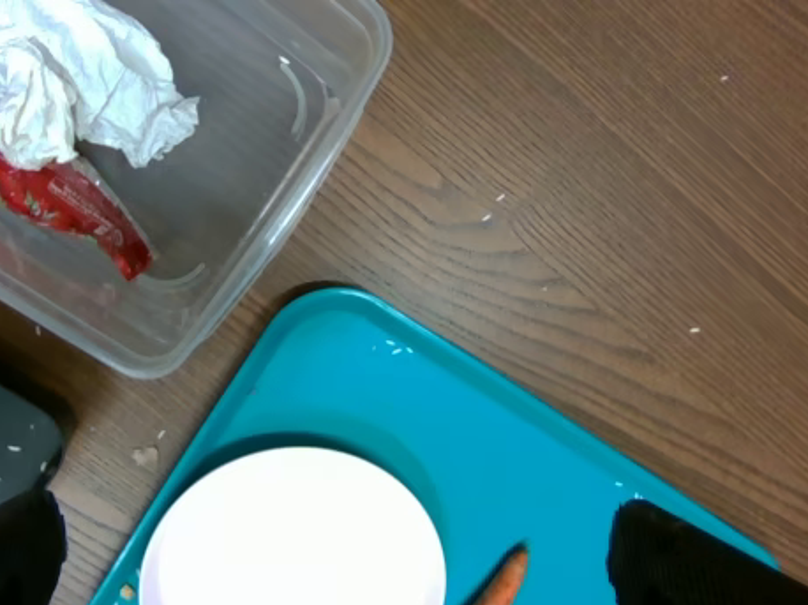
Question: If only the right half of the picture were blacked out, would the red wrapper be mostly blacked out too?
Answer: no

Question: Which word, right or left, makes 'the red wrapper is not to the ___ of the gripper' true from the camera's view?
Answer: right

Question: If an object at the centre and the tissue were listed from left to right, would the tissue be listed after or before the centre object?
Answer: before

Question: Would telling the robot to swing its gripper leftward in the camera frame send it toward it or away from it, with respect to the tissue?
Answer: toward it

